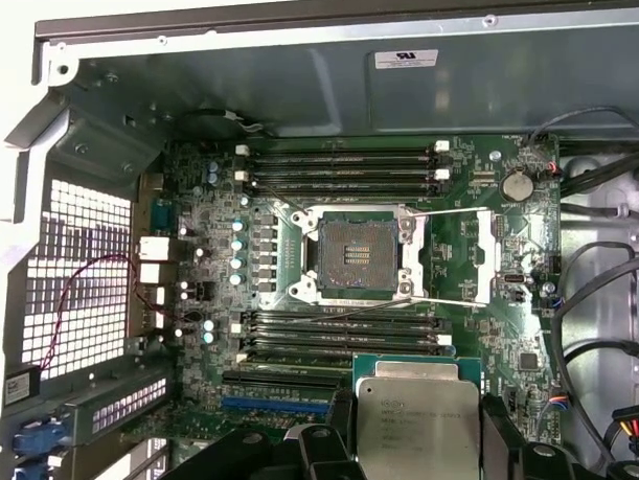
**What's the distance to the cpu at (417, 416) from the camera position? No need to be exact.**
Roughly 0.14 m.

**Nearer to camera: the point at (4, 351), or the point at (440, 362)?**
Looks like the point at (440, 362).

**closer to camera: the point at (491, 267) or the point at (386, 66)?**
The point at (386, 66) is in front.

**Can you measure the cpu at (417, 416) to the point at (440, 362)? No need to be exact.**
Close to 0.02 m.

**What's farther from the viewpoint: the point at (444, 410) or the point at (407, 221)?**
Farther: the point at (407, 221)

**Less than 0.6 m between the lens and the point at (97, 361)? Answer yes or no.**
Yes

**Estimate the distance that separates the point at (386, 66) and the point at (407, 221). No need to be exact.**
Straight line: 0.11 m.

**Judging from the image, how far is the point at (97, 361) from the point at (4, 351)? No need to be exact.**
0.09 m

